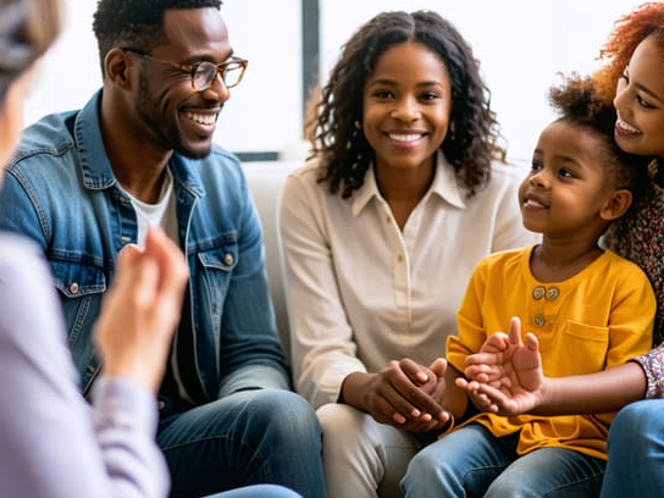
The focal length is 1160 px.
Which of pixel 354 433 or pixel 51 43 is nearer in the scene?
pixel 51 43

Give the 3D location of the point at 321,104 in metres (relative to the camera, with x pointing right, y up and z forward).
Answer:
(-0.02, 0.29, 2.33)

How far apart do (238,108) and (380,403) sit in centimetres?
289

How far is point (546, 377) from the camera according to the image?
171 centimetres

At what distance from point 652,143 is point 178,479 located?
938mm

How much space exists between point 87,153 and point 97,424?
1.18 meters

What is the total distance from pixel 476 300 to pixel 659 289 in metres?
0.31

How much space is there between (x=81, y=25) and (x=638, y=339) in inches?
109

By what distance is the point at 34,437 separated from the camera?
794 mm

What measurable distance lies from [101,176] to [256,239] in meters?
0.34

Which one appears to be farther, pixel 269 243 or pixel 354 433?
pixel 269 243

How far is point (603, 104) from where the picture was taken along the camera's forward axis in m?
1.98

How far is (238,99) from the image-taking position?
4620 millimetres

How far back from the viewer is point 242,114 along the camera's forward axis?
463 cm

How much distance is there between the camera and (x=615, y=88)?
1.99 m

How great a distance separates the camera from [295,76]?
464cm

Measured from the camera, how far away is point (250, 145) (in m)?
4.65

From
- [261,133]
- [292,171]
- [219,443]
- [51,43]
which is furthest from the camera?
[261,133]

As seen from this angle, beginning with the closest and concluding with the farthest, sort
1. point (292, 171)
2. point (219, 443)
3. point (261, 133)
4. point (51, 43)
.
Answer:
point (51, 43) < point (219, 443) < point (292, 171) < point (261, 133)

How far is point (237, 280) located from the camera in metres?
2.15

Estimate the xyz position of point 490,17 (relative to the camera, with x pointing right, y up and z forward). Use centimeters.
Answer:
(62, 91, 458)

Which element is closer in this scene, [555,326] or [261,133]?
[555,326]

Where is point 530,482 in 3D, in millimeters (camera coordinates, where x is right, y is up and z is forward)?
(297, -351, 1761)
